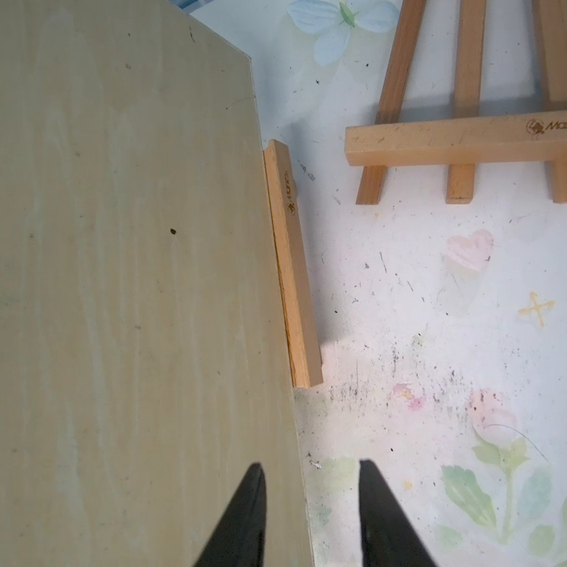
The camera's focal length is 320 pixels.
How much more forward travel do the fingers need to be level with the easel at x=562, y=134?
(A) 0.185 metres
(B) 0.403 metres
A
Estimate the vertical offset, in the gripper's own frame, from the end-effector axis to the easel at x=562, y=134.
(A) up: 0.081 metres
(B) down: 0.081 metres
A
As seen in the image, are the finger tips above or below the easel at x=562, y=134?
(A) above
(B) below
B
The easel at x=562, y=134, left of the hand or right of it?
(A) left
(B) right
B
